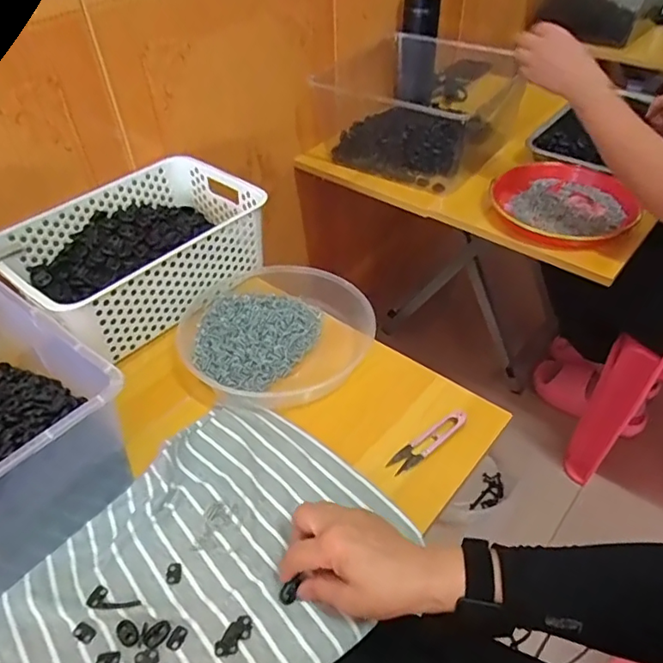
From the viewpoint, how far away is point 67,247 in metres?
0.757

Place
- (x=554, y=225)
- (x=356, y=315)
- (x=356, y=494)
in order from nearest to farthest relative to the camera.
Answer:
(x=356, y=494) → (x=356, y=315) → (x=554, y=225)

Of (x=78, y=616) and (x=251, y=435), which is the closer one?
(x=78, y=616)

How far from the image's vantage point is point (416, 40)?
1085 mm

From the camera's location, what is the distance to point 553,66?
780mm

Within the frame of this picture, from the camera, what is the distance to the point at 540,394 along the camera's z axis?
1281 mm

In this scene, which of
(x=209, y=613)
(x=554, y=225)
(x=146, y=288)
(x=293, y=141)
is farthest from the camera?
(x=293, y=141)

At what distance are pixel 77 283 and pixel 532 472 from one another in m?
0.906

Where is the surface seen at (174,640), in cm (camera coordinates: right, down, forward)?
(-12.8, 25.2, 44.2)

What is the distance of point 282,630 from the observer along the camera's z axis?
17.45 inches

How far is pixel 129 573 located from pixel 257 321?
32.9 cm

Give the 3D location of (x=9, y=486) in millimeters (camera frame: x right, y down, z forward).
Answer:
(-292, 141, 498)

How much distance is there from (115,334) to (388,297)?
0.801 metres

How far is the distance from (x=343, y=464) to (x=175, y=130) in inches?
22.92

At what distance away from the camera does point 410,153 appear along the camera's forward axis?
1.012m

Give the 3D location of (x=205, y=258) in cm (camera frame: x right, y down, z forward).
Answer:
(-15.9, -9.1, 70.2)

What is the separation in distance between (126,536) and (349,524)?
0.718ft

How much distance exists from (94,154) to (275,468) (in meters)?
0.501

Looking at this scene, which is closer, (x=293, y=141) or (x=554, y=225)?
(x=554, y=225)

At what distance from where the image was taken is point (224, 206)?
0.822 metres

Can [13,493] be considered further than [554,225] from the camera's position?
No

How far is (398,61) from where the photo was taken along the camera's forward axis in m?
1.136

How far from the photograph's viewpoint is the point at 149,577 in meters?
0.478
